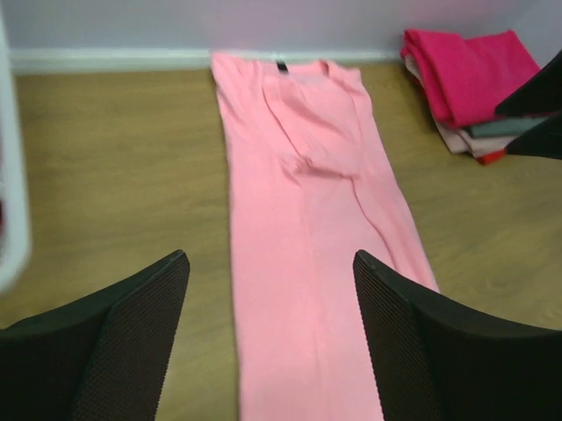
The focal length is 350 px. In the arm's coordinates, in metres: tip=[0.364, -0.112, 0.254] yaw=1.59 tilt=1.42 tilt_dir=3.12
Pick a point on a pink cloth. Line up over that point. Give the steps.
Pink cloth: at (317, 197)
Going straight down, the gripper lands at: (211, 350)
Error right in the image ≈ 0.120 m
Error up in the image ≈ 0.201 m
Image right, in the arm's axes = (cos(yaw), sin(yaw)) = (cos(1.59), sin(1.59)) = (-0.019, 1.000)
Image up, in the arm's axes = (-sin(yaw), cos(yaw)) = (-1.000, -0.019)
Move = error right × image right + error up × image up = 0.120 × (-0.019, 1.000) + 0.201 × (-1.000, -0.019) = (-0.203, 0.116) m
Goal = tip + move = (0.364, -0.112) + (-0.203, 0.116) = (0.161, 0.004) m
Length of the move = √((-0.203)² + 0.116²) = 0.234 m
Lined up already (within 0.02 m)? 0.234 ≥ 0.02, so no
